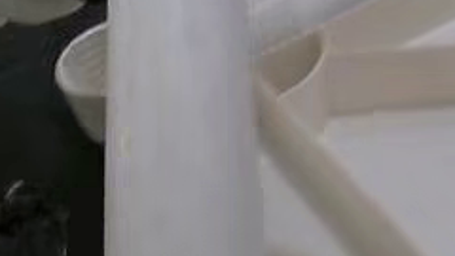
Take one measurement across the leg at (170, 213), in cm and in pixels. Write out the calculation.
True span: about 3.0 cm
Edge pixels: (105, 213), (262, 213)
Apparent span = 262 - 105 = 157 px
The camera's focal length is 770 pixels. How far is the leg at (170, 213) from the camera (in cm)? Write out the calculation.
Depth = focal length * true span / apparent span = 770 * 3.0 / 157 = 14.7 cm
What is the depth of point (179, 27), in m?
0.162
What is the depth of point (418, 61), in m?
0.333
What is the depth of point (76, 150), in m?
0.344
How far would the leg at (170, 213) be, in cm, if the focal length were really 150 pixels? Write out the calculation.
Depth = focal length * true span / apparent span = 150 * 3.0 / 157 = 2.9 cm
